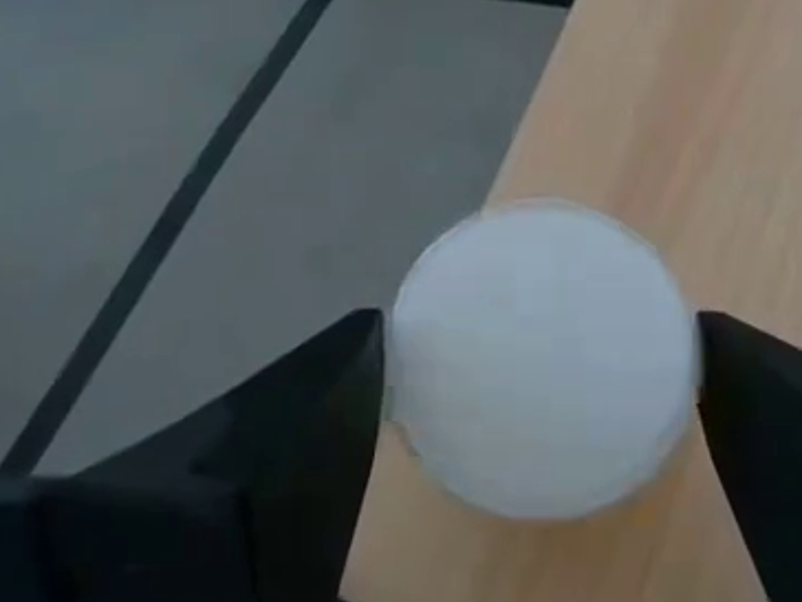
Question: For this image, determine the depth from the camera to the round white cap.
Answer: 9.5 cm

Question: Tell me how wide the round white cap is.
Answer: 4.1 cm

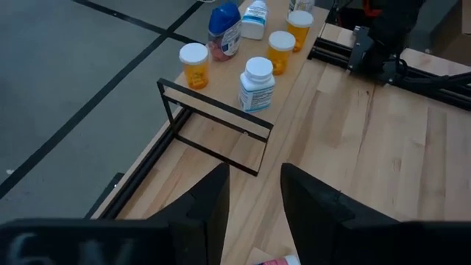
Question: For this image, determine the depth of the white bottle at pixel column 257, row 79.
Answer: 33.8 cm

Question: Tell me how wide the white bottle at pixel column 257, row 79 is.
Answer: 4.9 cm

